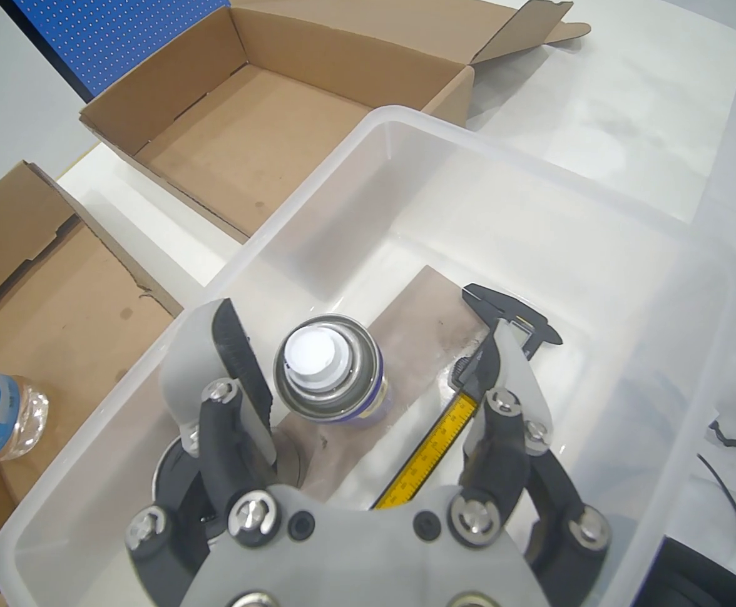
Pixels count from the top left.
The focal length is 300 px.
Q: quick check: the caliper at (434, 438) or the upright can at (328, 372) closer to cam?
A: Between the caliper at (434, 438) and the upright can at (328, 372), the one closer to the camera is the upright can.
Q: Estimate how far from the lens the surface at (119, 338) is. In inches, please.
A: The surface at (119, 338) sits 9.6 in from the camera.
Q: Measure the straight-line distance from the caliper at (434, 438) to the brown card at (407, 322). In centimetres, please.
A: Going straight from the caliper at (434, 438) to the brown card at (407, 322) covers 8.1 cm.
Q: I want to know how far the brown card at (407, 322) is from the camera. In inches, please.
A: The depth of the brown card at (407, 322) is 8.8 in.
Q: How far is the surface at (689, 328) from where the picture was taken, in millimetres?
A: The surface at (689, 328) appears at a camera distance of 131 mm.
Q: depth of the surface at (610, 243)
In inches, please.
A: Seen from the camera, the surface at (610, 243) lies at a depth of 5.8 in.
